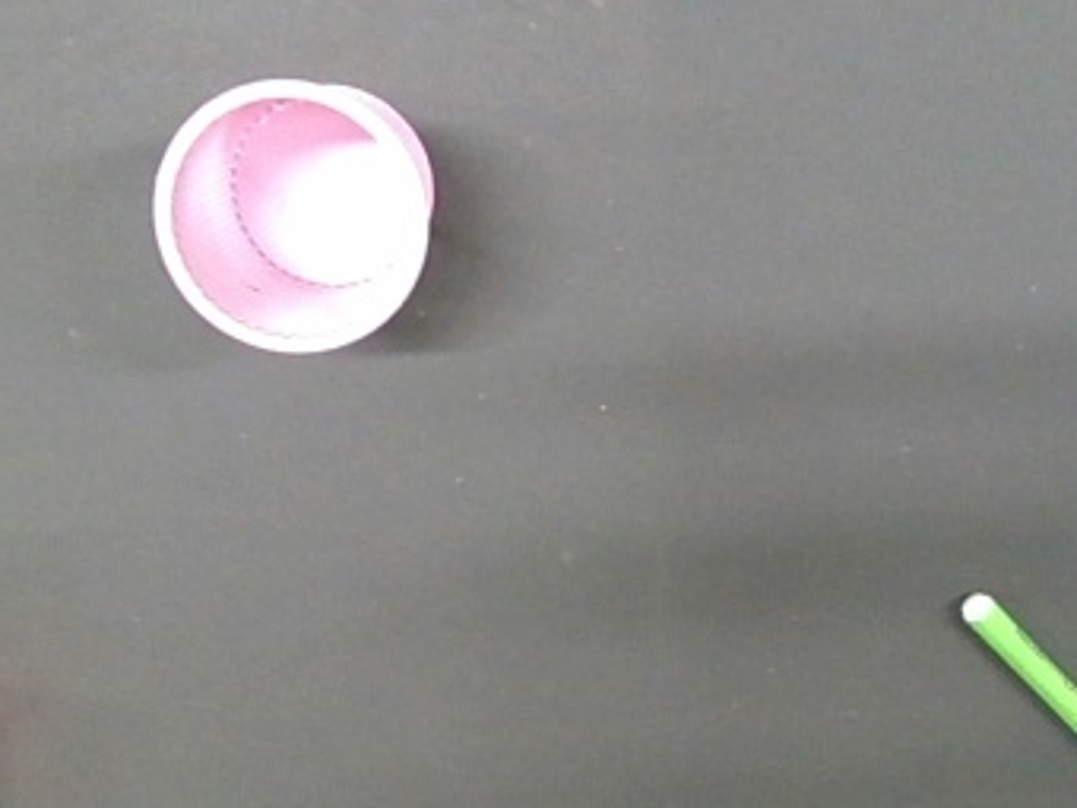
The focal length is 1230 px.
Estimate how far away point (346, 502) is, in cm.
54.8
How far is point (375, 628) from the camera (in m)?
0.569
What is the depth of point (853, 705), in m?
0.593
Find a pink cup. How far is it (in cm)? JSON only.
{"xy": [296, 185], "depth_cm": 50.0}
